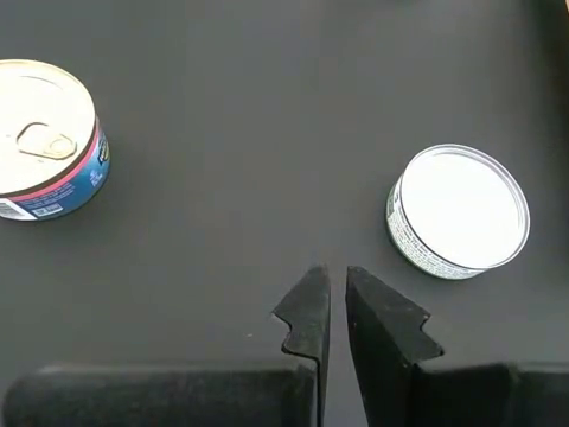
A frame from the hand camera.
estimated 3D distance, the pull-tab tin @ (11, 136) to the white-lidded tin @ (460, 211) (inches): 10
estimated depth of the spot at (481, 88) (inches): 13
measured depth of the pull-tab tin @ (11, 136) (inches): 8
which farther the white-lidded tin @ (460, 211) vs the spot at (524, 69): spot at (524, 69)
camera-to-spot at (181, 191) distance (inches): 10
